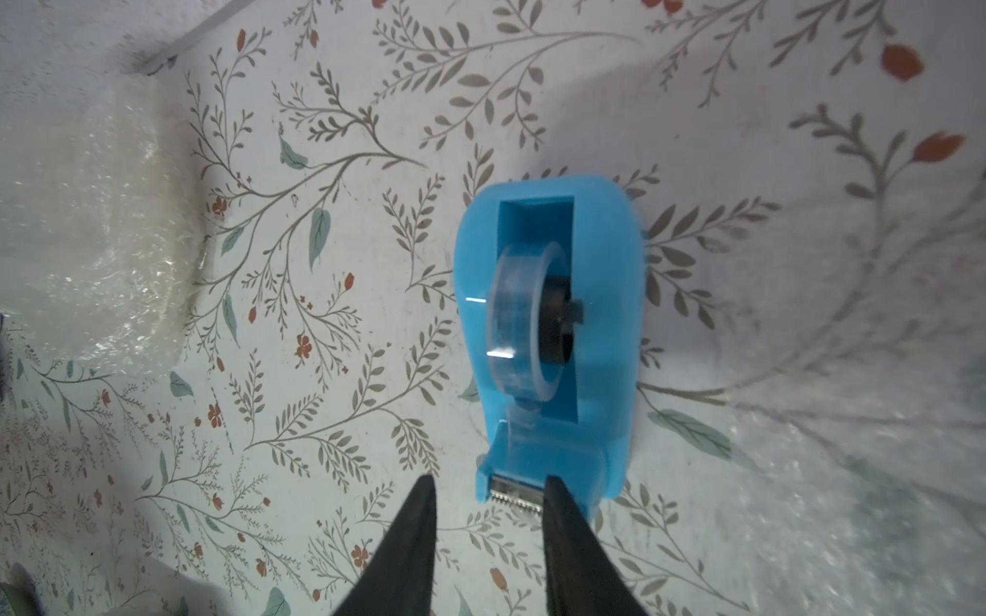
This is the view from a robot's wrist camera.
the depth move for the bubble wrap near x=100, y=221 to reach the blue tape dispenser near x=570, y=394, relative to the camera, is closer
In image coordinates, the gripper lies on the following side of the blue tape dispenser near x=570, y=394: left.
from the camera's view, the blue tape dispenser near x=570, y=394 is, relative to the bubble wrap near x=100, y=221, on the right.
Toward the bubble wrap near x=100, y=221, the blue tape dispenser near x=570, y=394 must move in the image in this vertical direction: up.
